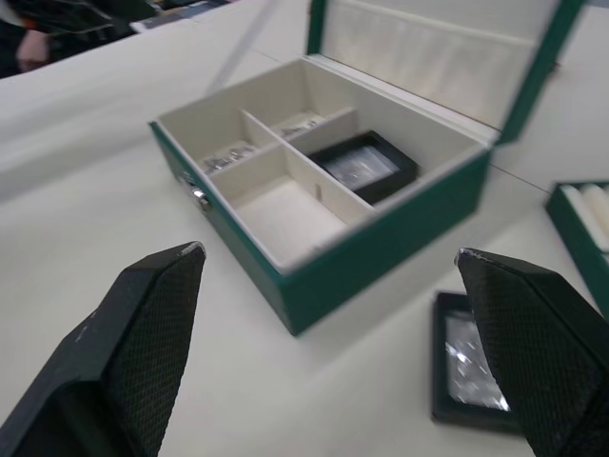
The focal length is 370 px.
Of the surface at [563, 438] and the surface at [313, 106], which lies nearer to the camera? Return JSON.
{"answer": "surface at [563, 438]"}

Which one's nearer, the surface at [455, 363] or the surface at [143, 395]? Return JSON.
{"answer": "surface at [143, 395]"}

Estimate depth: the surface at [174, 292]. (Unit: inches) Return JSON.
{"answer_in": 3.1}

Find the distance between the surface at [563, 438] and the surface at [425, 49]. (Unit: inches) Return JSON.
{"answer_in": 11.4}

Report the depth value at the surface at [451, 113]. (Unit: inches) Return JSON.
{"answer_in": 11.0}

